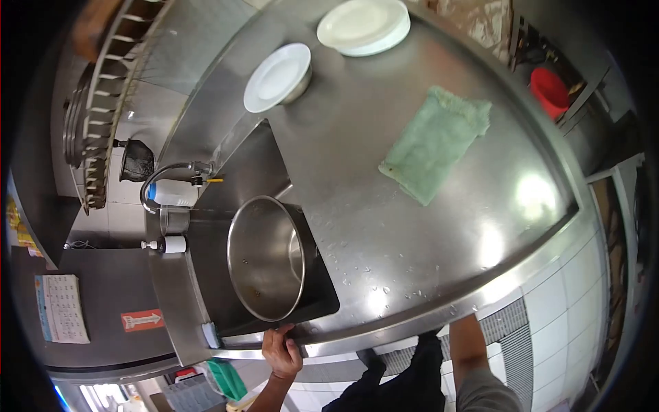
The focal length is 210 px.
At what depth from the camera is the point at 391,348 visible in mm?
1034

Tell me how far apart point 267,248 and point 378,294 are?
1.897ft

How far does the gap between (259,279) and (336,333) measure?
458 mm

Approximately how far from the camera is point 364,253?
13.60 inches

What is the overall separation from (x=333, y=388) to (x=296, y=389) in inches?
15.83

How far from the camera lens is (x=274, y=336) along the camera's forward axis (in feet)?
1.26

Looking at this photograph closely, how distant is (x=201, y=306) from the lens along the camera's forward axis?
2.250ft

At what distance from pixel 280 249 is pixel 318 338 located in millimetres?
503

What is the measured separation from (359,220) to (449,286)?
7.24 inches

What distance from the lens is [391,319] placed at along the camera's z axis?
31.4 cm

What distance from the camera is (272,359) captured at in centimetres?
36.7

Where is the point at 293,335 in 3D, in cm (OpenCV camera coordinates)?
(-7.9, 26.8, 41.3)

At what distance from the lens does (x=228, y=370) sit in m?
1.22

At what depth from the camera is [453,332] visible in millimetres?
348

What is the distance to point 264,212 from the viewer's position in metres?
0.81

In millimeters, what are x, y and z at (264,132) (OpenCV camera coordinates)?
(-188, -241, 561)

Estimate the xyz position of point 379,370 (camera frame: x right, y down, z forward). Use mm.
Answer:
(310, 939, 997)
